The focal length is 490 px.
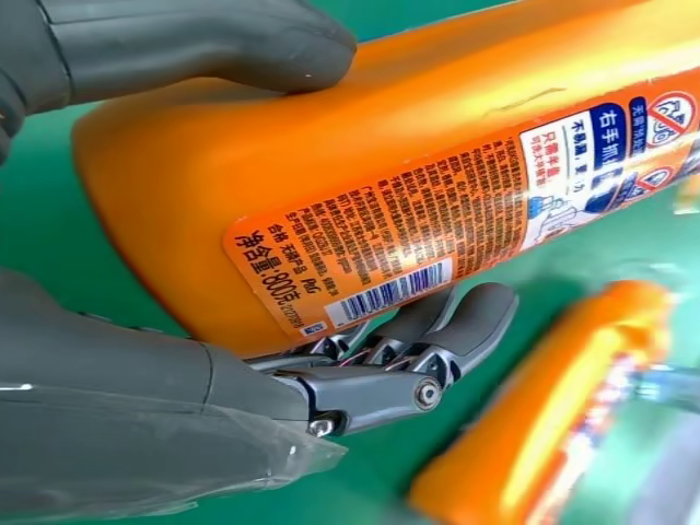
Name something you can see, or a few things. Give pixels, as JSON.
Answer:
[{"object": "orange bottle", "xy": [381, 185]}]

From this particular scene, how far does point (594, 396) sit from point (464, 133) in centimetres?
30.0

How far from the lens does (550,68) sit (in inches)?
4.69

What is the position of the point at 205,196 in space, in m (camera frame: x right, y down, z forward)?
(-0.031, -0.014, 0.109)

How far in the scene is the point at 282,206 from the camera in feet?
0.368

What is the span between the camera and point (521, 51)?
4.69 inches

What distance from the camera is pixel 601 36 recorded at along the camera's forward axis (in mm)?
121

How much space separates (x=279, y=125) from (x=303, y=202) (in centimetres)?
1.8

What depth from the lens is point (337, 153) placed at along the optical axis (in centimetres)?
11.2

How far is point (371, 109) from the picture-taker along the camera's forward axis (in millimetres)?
114

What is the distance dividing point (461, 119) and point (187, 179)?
0.211 feet

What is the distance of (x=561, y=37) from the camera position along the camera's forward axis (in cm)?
12.0

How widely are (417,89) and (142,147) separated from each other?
64 mm

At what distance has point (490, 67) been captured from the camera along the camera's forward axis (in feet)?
0.387

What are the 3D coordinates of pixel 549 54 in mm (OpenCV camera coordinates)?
(50, -53, 120)
